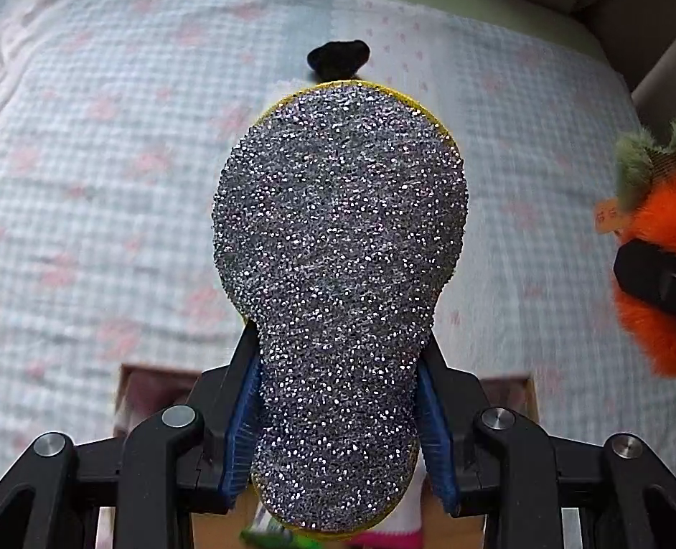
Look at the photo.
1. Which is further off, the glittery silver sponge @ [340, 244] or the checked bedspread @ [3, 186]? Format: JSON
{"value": "checked bedspread"}
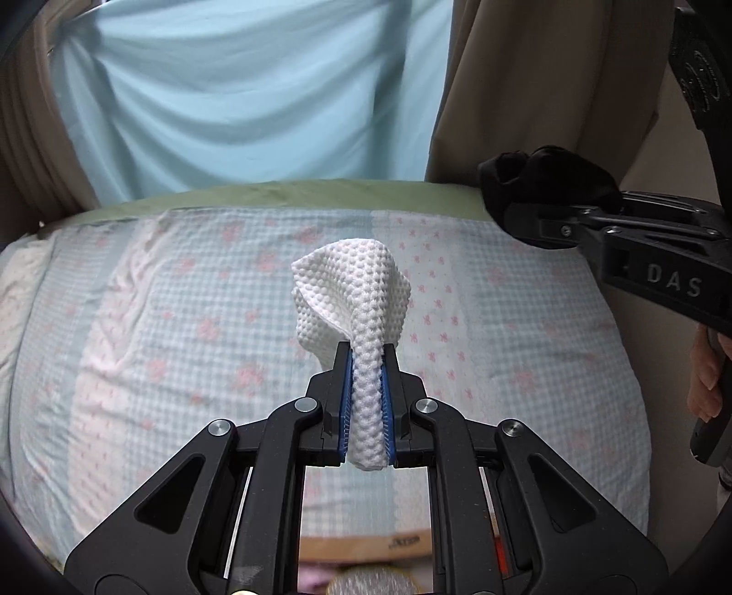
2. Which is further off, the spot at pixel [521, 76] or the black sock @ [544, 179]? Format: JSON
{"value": "spot at pixel [521, 76]"}
